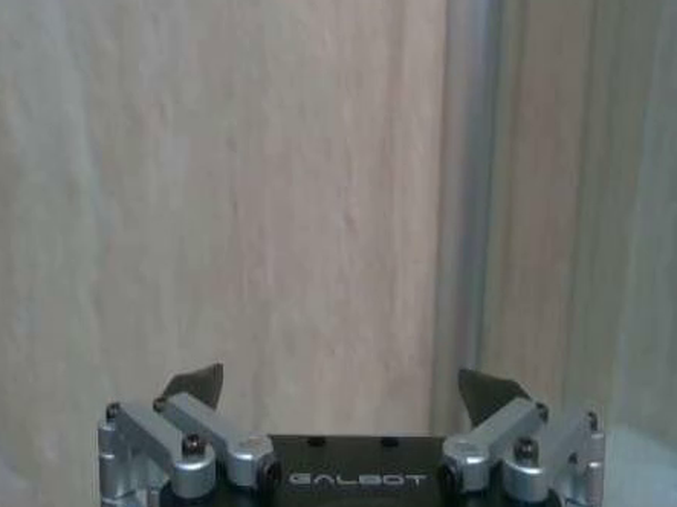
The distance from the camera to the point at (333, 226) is 41 centimeters.
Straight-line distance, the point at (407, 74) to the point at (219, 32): 20 centimeters.
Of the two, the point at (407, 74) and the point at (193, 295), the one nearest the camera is the point at (193, 295).
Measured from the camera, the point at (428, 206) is 51 centimeters away.
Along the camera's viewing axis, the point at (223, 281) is 34 centimeters out.
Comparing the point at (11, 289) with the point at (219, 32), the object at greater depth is the point at (219, 32).
